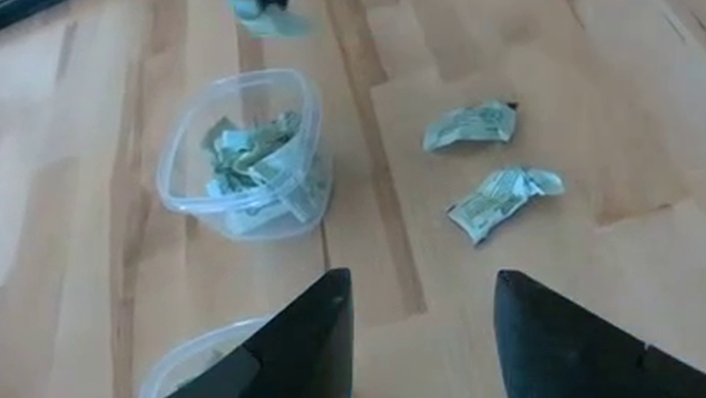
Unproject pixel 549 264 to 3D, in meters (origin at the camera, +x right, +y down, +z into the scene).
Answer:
(0.088, 0.029, 0.260)

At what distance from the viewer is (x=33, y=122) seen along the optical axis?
485 millimetres

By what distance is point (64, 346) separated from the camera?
344 millimetres

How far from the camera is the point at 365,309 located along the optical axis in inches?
10.97

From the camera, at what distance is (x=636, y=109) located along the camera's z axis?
0.285 m

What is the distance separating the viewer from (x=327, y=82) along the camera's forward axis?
38.0 cm

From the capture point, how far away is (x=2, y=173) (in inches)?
18.21

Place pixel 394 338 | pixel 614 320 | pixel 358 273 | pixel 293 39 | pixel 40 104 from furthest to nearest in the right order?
1. pixel 40 104
2. pixel 293 39
3. pixel 358 273
4. pixel 394 338
5. pixel 614 320

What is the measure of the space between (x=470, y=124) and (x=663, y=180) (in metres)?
0.096

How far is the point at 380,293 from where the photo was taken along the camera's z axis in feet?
0.921

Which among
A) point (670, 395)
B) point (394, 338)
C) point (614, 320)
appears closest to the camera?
point (670, 395)

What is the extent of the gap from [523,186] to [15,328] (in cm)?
31.5

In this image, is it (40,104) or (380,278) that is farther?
(40,104)

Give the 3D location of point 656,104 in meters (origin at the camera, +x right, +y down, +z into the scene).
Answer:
(0.149, -0.046, 0.282)

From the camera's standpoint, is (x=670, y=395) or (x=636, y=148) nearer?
(x=670, y=395)

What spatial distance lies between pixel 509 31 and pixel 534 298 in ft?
0.929

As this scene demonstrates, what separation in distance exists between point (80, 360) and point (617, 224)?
293mm

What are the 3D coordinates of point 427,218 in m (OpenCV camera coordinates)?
(0.037, 0.010, 0.293)

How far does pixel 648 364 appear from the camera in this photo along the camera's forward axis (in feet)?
0.226

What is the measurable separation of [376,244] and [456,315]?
0.183 feet

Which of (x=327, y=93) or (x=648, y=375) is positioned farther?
(x=327, y=93)

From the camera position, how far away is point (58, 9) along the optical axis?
1.889 feet

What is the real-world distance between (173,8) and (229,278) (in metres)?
0.283
